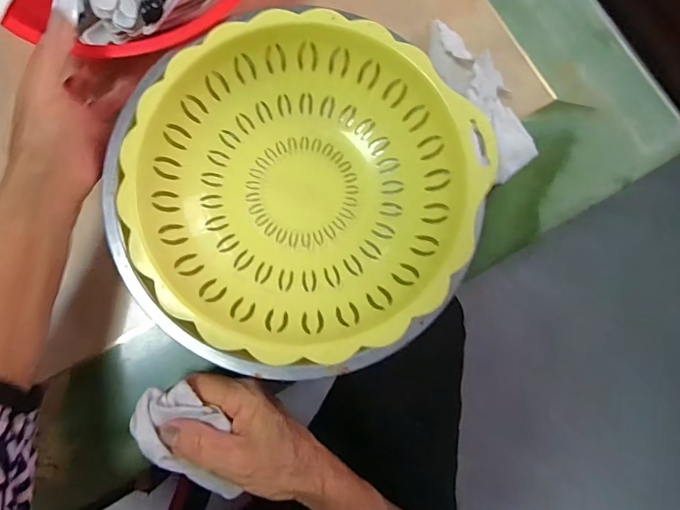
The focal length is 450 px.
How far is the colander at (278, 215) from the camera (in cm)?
35.0
